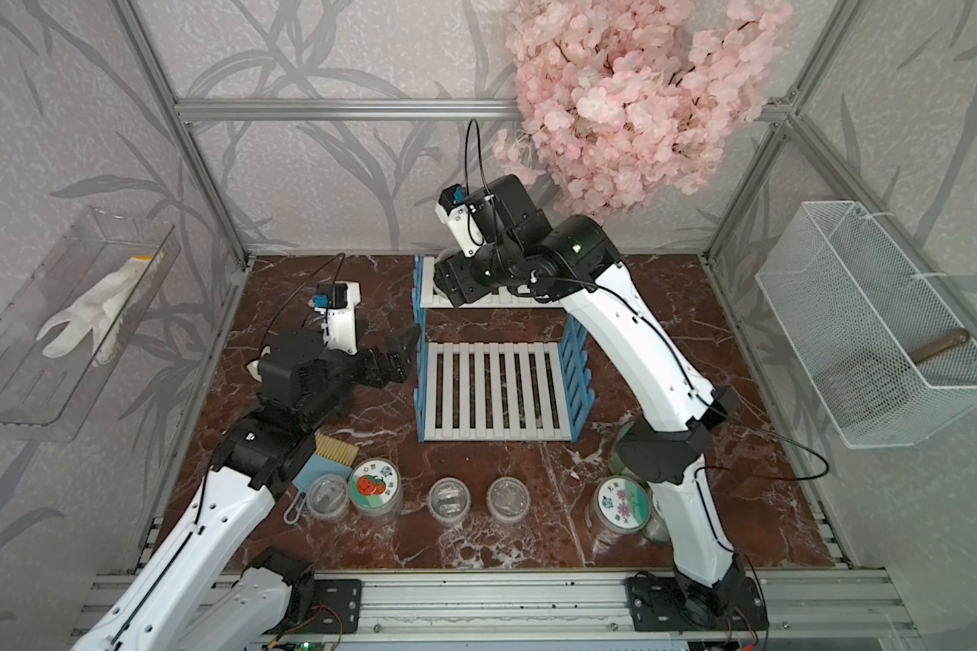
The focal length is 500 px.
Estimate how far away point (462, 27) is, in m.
0.87
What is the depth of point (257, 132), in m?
1.02
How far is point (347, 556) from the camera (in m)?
0.80
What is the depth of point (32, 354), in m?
0.66
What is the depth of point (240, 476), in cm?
49.4
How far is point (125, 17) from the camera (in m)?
0.81
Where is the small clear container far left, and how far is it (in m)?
(328, 497), 0.800 m
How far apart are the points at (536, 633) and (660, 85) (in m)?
0.80
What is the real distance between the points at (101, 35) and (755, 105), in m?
1.02
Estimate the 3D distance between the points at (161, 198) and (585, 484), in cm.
96.1
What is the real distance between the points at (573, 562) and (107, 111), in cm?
105.3
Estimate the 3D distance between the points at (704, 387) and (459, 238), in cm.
33.3
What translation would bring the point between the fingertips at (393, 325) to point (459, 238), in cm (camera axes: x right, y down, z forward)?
9.5, -11.9, -7.4
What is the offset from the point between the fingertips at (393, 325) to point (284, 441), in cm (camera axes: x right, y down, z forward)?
-8.9, 11.0, -20.1
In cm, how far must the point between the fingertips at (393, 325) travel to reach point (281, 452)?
25.8
